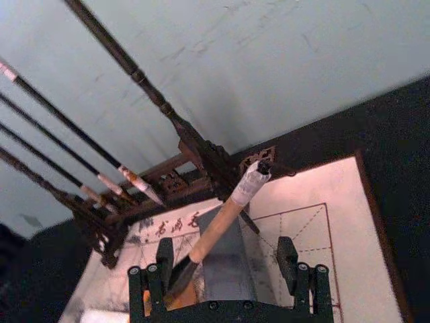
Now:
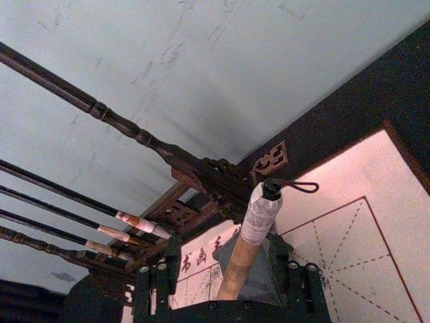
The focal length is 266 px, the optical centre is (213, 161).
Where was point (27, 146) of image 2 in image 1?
[44, 87]
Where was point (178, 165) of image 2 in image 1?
[186, 139]
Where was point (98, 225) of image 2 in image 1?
[98, 173]
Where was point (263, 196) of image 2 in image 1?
[256, 170]
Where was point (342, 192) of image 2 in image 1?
[309, 197]
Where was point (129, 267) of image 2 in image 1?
[109, 220]
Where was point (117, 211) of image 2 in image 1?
[120, 164]
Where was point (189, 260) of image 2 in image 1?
[164, 227]
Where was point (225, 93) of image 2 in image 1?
[237, 92]
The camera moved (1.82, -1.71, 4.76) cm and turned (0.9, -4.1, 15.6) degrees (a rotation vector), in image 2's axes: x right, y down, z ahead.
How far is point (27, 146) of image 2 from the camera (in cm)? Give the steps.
In image 1: (44, 87)
Lens distortion: small
Without the rotation = (44, 87) rotated by (-0.9, 4.1, -15.6) degrees = (58, 138)
Shift in x = 58 - 27 = 31 px
Pixels from centre = 58 - 213 = -155 px
Depth = (focal length * move right - pixels from centre * move ahead) / shift = (266 * 1.82 - (-155) * 4.76) / 31 = (484.12 - (-737.8)) / 31 = 1221.92 / 31 = 39.4 cm
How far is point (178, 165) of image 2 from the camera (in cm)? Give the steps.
In image 1: (186, 139)
Lens distortion: small
Without the rotation = (186, 139) rotated by (-0.9, 4.1, -15.6) degrees = (201, 149)
Shift in x = 201 - 178 = 23 px
Pixels from centre = 201 - 213 = -12 px
Depth = (focal length * move right - pixels from centre * move ahead) / shift = (266 * 1.82 - (-12) * 4.76) / 23 = (484.12 - (-57.12)) / 23 = 541.24 / 23 = 23.5 cm
